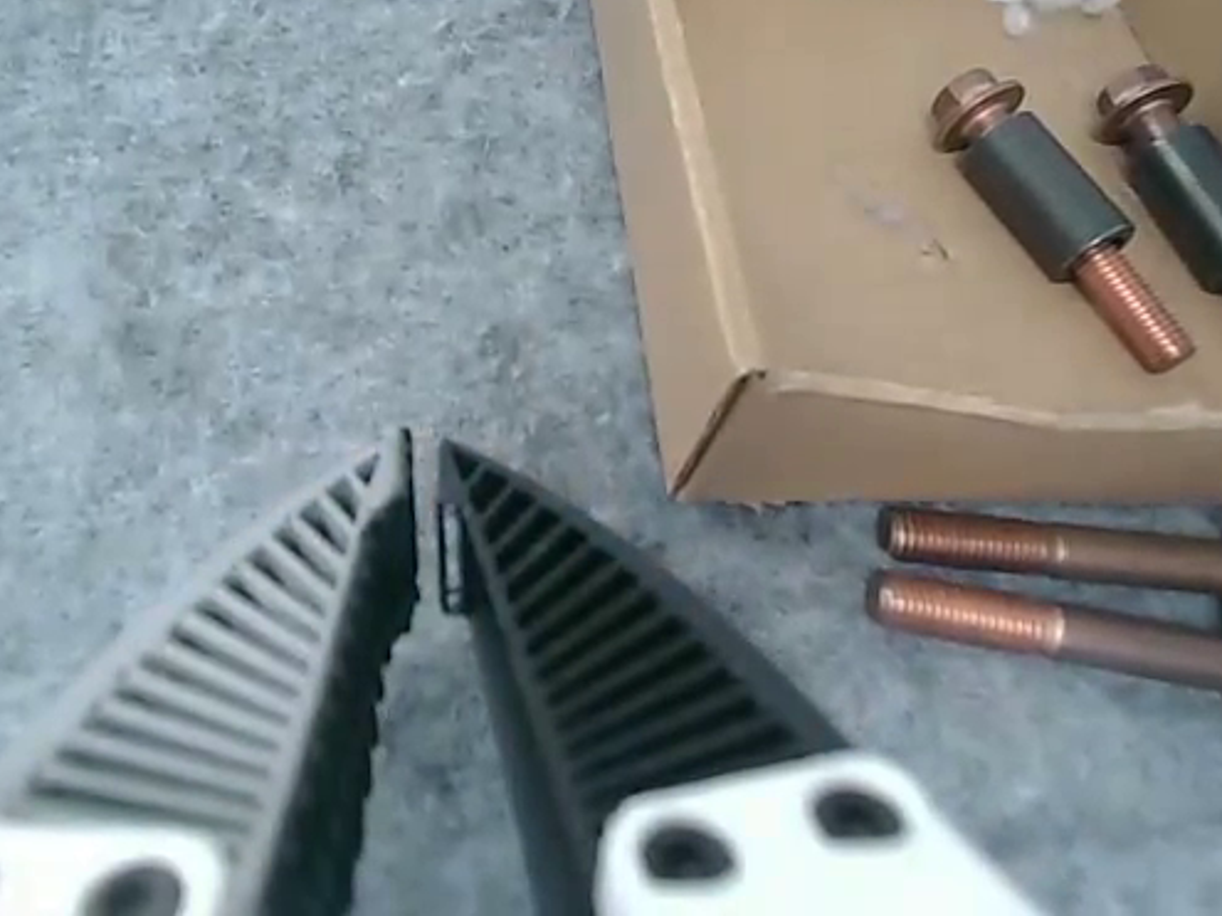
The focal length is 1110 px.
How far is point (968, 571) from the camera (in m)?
0.200
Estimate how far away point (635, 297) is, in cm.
22.3
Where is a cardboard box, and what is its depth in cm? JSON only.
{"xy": [852, 334], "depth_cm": 22.3}
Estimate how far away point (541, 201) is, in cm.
23.6
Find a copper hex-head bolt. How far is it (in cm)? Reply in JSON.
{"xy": [1055, 211], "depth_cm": 23.2}
